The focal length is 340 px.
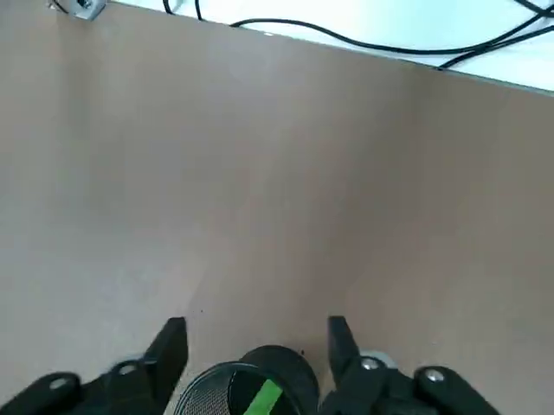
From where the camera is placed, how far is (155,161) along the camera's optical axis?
0.38 m

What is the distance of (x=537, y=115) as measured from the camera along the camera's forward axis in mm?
304

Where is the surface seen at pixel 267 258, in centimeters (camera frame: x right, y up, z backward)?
(-1.0, -4.8, -32.3)

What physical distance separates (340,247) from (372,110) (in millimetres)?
145

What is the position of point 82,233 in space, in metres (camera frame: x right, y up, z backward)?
(-0.220, -0.028, -0.375)

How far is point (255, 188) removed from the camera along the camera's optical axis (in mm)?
344

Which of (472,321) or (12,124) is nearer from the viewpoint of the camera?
(472,321)

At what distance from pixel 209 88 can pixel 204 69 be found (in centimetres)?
2.8

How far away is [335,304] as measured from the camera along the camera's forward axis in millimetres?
299

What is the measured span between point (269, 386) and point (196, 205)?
18.8 centimetres

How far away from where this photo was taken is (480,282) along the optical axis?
279mm

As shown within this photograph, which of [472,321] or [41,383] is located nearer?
[41,383]

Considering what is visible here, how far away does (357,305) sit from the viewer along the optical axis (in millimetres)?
295

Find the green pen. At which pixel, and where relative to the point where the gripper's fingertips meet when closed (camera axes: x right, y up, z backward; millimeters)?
[267, 395], offset (0, -92, -106)

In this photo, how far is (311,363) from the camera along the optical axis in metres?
0.29

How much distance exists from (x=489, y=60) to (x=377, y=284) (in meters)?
0.25

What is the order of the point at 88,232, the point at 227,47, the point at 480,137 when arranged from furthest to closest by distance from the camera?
1. the point at 227,47
2. the point at 88,232
3. the point at 480,137

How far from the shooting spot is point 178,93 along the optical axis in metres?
0.40
